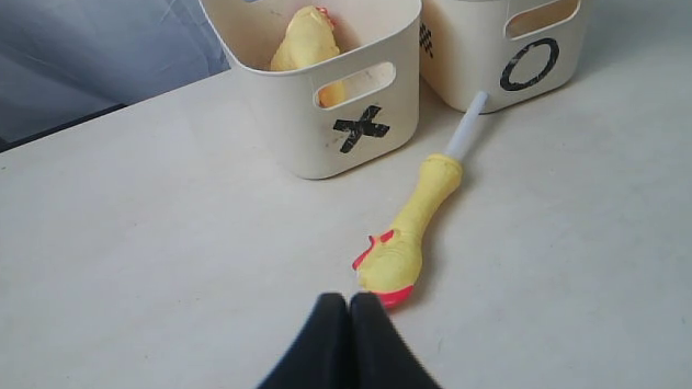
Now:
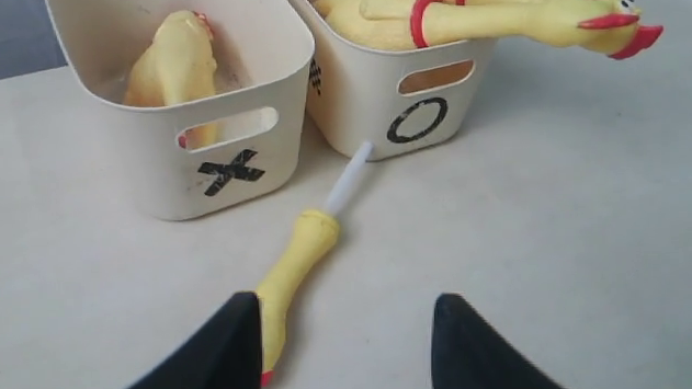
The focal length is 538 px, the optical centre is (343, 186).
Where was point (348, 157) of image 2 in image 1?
[464, 111]
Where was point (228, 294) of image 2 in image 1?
[366, 236]
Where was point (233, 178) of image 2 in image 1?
[362, 134]
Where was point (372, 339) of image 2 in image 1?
[503, 261]
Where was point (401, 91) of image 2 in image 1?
[509, 35]
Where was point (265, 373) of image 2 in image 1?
[406, 287]
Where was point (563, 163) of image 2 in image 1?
out of view
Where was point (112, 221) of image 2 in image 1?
[267, 185]
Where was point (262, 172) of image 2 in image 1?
[387, 128]
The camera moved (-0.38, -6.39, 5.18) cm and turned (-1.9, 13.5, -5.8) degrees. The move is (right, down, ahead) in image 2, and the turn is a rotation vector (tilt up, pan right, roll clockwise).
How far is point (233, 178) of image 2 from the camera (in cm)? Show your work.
In image 1: (362, 134)
Lens distortion: small
Without the rotation = (362, 134) rotated by (1.9, -13.5, 5.8) degrees = (240, 110)
Disparity in y = 110 − 178 = -68 px
Pixels from centre = 110 − 186 = -76 px
Depth = (focal length × move down − pixels from centre × move ahead) / disparity = (538 × (-6.39) − (-76) × 5.18) / (-68) = (-3437.82 − (-393.68)) / (-68) = -3044.14 / (-68) = 44.8 cm
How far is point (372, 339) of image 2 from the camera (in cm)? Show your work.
In image 1: (503, 261)
Lens distortion: small
Without the rotation = (503, 261) rotated by (1.9, -13.5, 5.8) degrees = (365, 249)
Disparity in y = 249 − 339 = -90 px
Pixels from centre = 249 − 186 = 63 px
Depth = (focal length × move down − pixels from centre × move ahead) / disparity = (538 × (-6.39) − 63 × 5.18) / (-90) = (-3437.82 − 326.34) / (-90) = -3764.16 / (-90) = 41.8 cm
